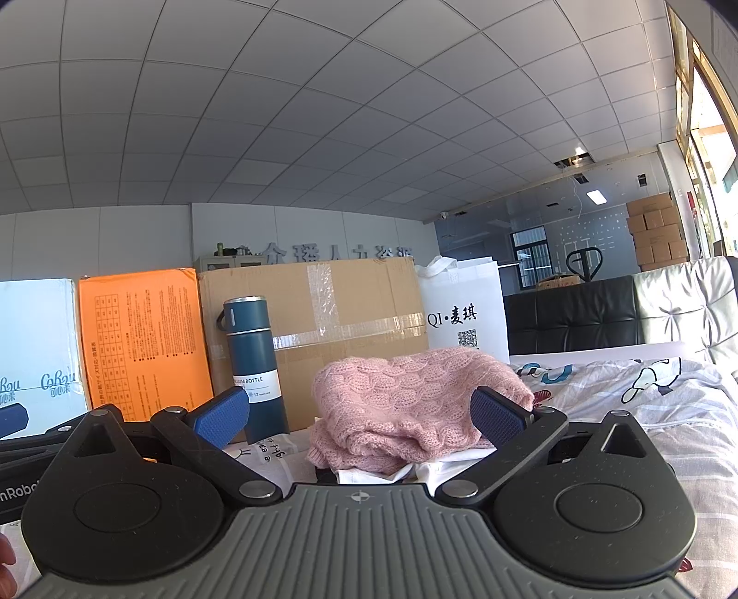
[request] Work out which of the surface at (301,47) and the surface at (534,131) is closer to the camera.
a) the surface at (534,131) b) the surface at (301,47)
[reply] b
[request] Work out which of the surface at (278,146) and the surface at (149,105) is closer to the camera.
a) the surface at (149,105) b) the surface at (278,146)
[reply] a
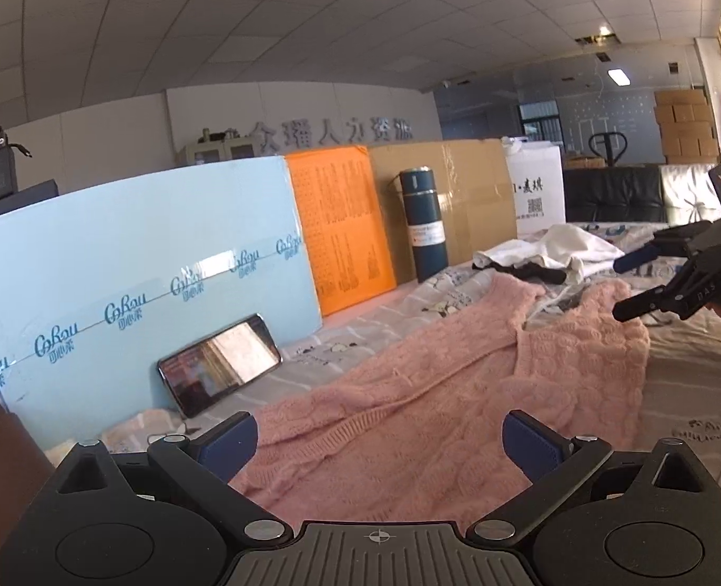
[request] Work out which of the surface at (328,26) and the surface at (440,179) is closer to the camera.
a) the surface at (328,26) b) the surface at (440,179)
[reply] b
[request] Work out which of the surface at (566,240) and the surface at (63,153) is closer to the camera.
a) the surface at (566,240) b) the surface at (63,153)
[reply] a
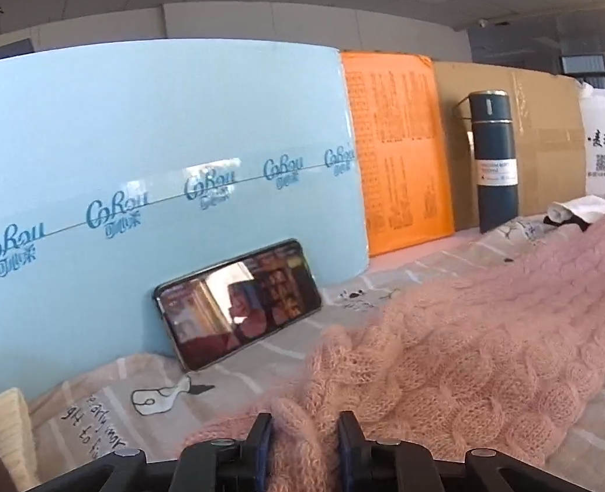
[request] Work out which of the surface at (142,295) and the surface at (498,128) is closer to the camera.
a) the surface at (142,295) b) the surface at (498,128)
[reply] a
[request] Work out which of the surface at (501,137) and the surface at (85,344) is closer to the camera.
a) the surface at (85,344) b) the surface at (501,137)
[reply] a
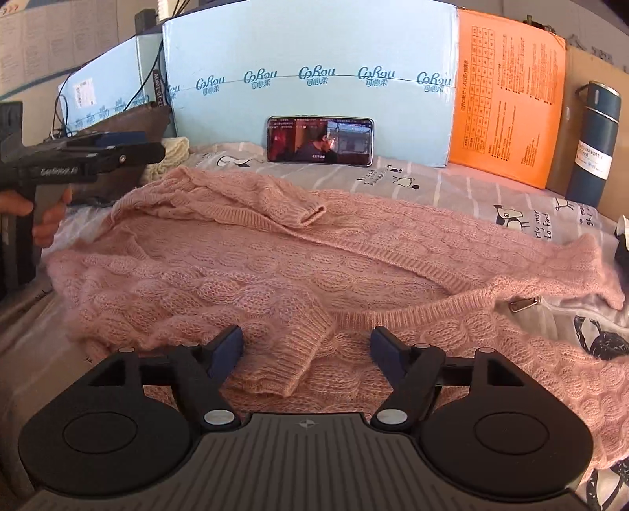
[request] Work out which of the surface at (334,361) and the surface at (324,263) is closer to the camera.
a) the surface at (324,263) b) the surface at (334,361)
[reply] b
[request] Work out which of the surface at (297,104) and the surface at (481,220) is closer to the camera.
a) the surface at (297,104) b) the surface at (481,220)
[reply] b
